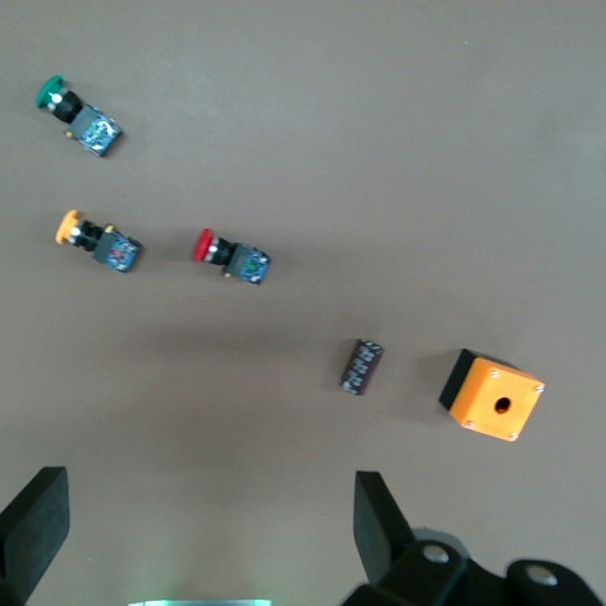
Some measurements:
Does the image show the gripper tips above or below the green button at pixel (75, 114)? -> below
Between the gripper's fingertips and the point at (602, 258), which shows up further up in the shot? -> the point at (602, 258)
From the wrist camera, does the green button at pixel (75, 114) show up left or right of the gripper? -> left
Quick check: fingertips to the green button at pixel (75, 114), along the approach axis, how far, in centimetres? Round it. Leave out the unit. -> 34
